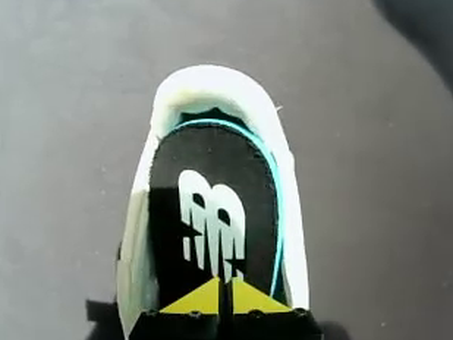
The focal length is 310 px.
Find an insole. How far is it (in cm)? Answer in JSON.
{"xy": [211, 179], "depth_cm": 12.3}
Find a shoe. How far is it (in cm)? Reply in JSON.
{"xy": [216, 211], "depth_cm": 12.7}
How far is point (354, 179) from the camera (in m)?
0.216
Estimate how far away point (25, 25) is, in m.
0.258
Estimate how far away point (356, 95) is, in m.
0.233
